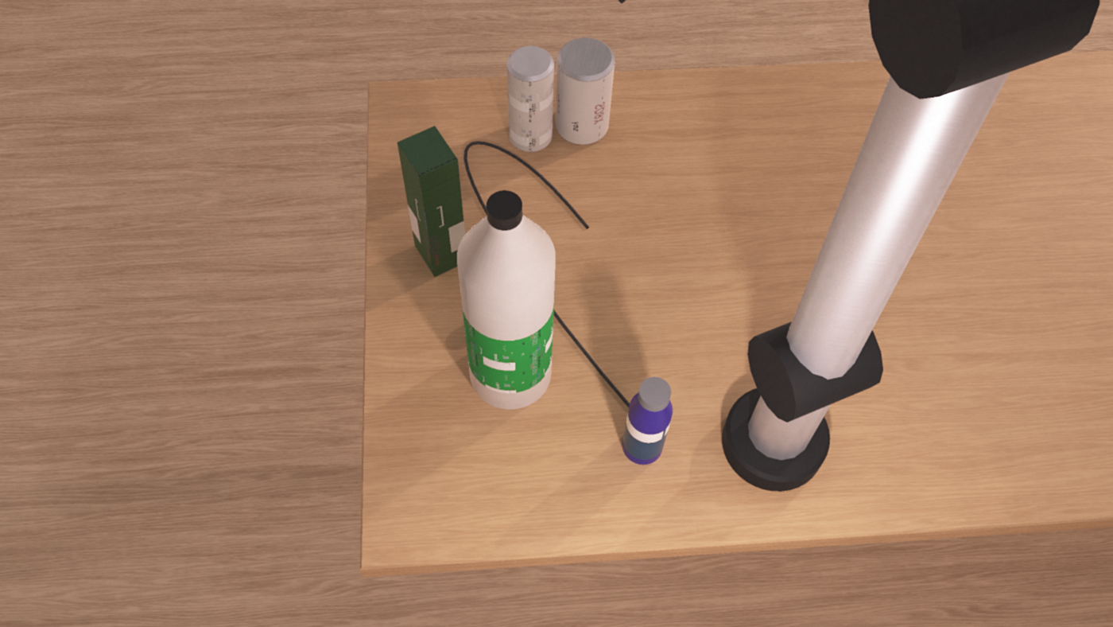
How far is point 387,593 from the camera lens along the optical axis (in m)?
1.639

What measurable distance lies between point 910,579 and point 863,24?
1.178 meters

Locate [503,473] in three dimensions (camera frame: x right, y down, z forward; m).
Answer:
(-0.054, 0.165, 1.100)

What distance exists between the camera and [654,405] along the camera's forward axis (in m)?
0.996

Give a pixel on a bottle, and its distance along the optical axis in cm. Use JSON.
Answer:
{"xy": [507, 304], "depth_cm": 94.2}

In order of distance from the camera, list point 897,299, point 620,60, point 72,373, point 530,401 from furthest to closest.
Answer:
point 620,60
point 72,373
point 897,299
point 530,401

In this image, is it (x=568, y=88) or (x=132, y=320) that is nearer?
(x=568, y=88)

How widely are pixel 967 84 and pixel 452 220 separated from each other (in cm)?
65.1

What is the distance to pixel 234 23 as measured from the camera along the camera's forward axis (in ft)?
7.255

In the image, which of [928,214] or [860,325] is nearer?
[928,214]

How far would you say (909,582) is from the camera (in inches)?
65.56

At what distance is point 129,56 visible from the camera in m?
2.162

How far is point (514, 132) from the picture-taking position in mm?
1279

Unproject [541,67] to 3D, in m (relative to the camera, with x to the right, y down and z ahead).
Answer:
(-0.016, -0.275, 1.196)

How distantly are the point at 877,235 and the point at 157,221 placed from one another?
156.0 cm

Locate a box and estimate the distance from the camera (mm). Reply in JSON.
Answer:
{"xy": [433, 198], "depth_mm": 1091}

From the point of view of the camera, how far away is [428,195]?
1.082 metres

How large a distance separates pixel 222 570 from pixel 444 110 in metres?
0.814

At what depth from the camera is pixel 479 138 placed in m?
1.314
